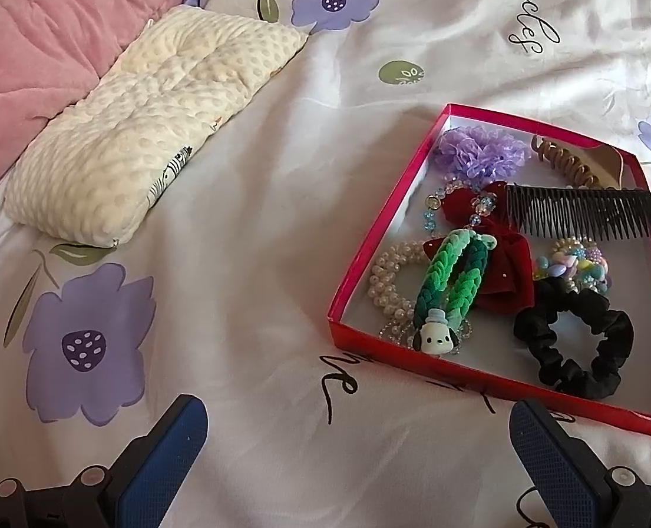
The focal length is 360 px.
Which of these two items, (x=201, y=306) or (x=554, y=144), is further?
(x=554, y=144)

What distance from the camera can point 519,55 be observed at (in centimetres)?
38.6

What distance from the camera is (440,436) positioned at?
5.38 inches

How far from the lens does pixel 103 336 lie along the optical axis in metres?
0.23

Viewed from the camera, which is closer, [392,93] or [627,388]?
[627,388]

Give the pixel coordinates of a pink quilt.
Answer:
(3,31)

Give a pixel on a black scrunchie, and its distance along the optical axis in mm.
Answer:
(576, 341), 169 mm

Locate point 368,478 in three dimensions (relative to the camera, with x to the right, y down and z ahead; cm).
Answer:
(1.7, 9.2, 13.6)

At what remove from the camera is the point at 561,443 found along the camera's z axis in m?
0.07

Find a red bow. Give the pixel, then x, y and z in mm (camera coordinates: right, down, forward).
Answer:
[504, 267], at (104, 1, 195)

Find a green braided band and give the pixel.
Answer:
(448, 285)

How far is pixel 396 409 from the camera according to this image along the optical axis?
151mm

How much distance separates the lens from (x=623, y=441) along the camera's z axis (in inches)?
4.40

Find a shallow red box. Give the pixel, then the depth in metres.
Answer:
(357, 261), 0.209 metres

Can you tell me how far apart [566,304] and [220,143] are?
353 millimetres

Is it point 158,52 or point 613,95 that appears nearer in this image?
point 613,95

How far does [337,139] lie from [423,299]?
219 mm

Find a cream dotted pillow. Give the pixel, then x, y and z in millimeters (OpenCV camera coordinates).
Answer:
(139, 125), at (-182, -136, 302)

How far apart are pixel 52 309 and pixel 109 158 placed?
0.450 ft

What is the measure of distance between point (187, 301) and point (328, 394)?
12.0 centimetres

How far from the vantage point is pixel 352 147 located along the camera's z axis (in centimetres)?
33.3

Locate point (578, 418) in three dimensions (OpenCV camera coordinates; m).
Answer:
(0.117, 0.071, 0.128)

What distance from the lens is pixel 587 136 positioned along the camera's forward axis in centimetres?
28.2
